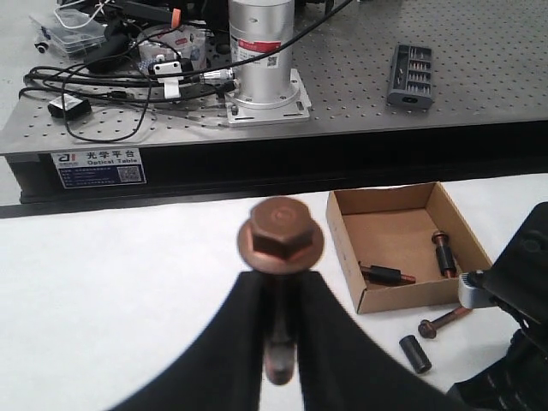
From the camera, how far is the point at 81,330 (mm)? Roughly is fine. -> 452
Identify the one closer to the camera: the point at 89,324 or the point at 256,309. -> point at 256,309
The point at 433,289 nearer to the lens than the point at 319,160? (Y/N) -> Y
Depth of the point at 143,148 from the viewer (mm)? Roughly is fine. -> 601
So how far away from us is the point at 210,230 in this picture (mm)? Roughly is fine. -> 555
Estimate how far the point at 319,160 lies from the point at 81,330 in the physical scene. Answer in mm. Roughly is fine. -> 392
